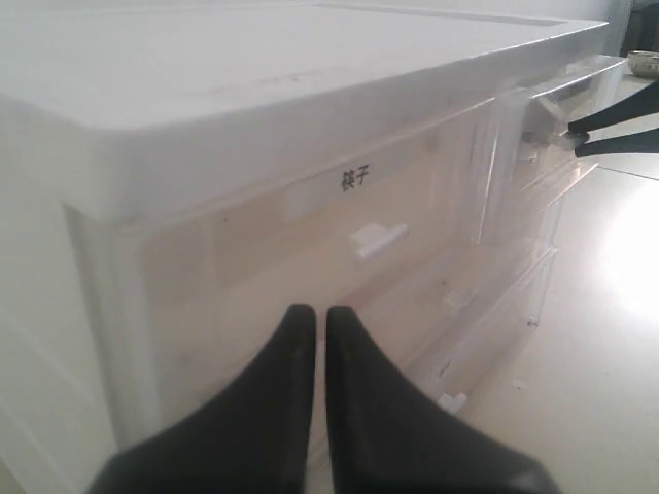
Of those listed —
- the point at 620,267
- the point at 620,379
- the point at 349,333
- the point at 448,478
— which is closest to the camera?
the point at 448,478

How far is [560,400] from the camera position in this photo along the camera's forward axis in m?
0.35

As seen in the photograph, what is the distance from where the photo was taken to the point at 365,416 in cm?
7.0

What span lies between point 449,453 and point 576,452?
12.42 inches

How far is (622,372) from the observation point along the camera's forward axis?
0.38 m

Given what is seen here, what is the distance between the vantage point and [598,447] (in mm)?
321

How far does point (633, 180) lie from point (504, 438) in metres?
0.53

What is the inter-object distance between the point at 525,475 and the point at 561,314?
0.43 meters

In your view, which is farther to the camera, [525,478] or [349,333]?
[349,333]

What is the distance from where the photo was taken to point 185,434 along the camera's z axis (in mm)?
63

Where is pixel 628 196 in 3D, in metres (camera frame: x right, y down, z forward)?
(0.388, -0.036, 0.659)

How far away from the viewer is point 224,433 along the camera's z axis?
0.206 ft

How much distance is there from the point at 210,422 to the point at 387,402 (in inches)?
0.98

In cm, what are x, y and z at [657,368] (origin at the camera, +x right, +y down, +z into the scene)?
(24.8, 10.9, 38.4)

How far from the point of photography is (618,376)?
37.7 centimetres

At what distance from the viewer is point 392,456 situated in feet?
0.19

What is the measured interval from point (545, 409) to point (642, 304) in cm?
18.0

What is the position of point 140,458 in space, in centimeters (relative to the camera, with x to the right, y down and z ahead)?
(-2.0, 2.5, 5.5)

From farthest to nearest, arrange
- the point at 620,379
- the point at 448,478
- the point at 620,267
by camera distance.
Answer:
1. the point at 620,267
2. the point at 620,379
3. the point at 448,478

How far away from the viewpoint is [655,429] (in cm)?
33.3

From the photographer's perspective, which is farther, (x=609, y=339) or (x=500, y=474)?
(x=609, y=339)
